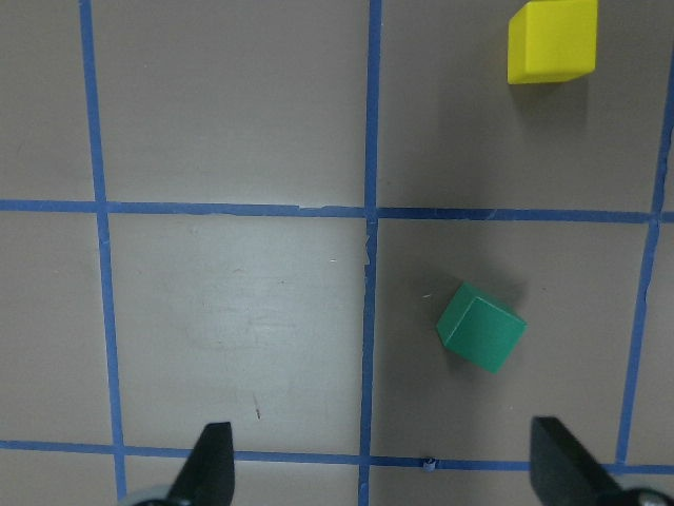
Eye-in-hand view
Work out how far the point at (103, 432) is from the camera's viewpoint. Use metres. Close to 0.475m.
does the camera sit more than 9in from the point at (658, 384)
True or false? true
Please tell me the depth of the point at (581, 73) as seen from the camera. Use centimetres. The point at (581, 73) sits about 35.4cm away.
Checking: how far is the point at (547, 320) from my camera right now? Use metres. It's 0.436m away.
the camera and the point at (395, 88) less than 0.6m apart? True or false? true
